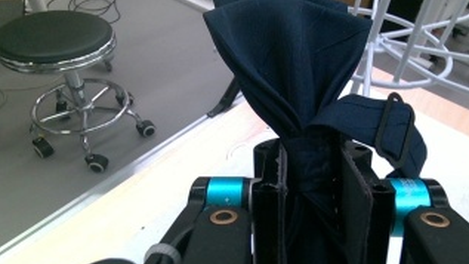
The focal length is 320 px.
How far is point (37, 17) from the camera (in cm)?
98.2
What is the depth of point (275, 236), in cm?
7.8
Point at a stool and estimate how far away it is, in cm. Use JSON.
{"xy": [55, 42], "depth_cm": 90.2}
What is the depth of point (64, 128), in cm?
120.0
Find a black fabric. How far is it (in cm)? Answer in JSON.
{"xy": [290, 37], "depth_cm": 8.0}
